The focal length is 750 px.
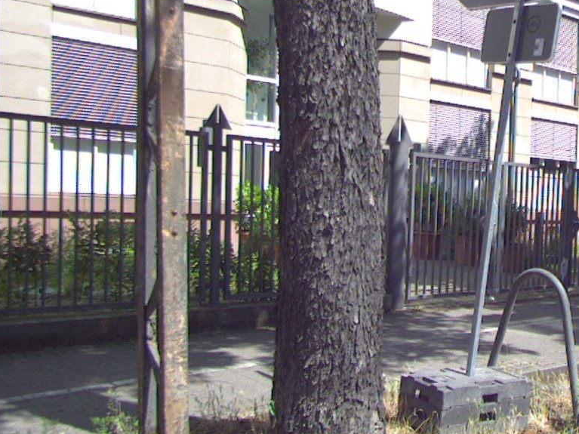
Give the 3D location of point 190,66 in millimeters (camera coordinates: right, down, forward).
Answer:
(-381, -580, 3173)

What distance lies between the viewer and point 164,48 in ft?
10.3

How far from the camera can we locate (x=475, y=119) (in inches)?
721

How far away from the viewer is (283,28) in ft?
12.5

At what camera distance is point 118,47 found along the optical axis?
45.1ft

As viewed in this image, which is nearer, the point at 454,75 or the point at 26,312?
the point at 26,312

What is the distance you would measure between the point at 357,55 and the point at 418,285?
821 centimetres

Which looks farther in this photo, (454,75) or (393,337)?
(454,75)

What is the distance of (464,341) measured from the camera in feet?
24.4

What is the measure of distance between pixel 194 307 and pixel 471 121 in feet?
52.5

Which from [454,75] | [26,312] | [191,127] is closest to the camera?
[191,127]

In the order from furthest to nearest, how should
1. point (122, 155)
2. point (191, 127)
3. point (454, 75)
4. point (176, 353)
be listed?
point (454, 75)
point (122, 155)
point (176, 353)
point (191, 127)

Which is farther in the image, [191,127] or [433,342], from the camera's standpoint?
[433,342]

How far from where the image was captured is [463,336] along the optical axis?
7633 mm

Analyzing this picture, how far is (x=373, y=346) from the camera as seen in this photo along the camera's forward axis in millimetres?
7244

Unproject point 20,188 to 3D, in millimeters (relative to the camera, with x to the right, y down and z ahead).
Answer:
(-4082, -430, 12880)

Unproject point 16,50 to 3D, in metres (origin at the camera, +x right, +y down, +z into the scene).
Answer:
(-4.11, -2.48, 12.83)

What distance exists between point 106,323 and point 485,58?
4440 millimetres

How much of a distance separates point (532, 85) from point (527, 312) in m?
11.9

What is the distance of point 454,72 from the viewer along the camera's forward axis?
711 inches

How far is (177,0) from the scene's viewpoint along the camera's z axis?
3.14m

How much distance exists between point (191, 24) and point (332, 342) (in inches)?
182

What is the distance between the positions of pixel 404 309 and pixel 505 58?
5.29 metres
